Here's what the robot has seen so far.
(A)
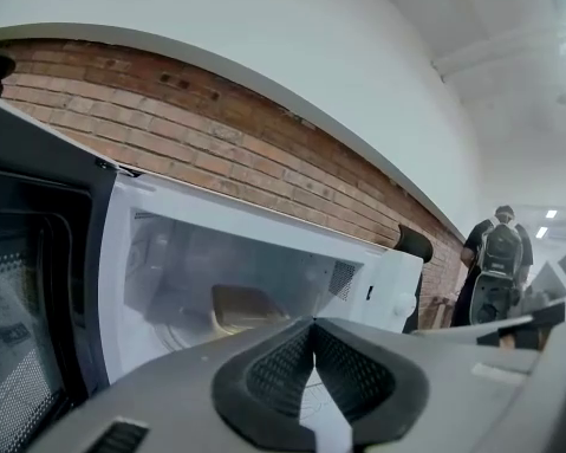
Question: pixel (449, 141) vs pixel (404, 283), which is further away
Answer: pixel (449, 141)

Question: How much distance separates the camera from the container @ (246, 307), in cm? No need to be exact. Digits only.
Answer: 27

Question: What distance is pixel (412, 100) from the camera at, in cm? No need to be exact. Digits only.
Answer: 77

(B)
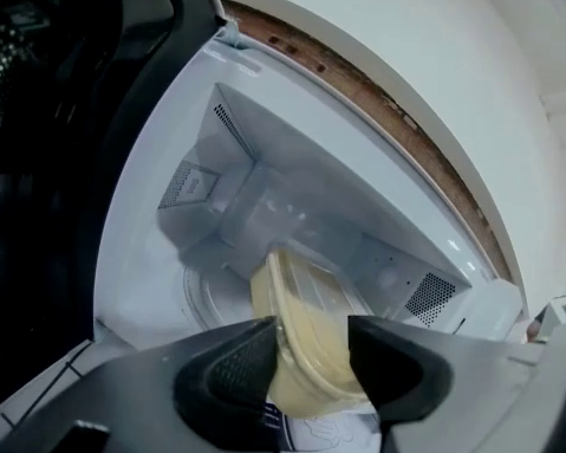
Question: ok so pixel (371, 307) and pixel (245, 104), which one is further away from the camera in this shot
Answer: pixel (371, 307)

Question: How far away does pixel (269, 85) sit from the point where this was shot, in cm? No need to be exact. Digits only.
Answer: 8

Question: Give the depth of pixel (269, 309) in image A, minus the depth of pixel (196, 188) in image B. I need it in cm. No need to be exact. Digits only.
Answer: 5

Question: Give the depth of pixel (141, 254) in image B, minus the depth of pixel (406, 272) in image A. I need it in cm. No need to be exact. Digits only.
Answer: -9

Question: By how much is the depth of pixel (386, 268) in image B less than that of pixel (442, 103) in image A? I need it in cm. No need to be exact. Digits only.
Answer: 73

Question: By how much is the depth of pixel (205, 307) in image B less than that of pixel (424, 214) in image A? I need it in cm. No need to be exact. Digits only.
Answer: 92

